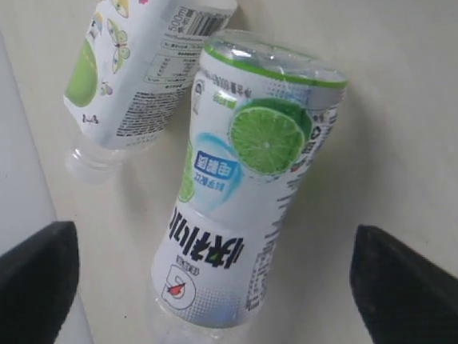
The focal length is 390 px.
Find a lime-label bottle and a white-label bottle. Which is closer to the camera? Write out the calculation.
Lime-label bottle: pixel (241, 205), depth ~ 18.1 cm
White-label bottle: pixel (138, 62), depth ~ 21.4 cm
Comparison: 18.1 < 21.4
Closer to the camera: lime-label bottle
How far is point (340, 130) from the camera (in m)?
0.205
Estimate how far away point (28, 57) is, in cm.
41.6
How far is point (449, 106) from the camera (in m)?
0.172
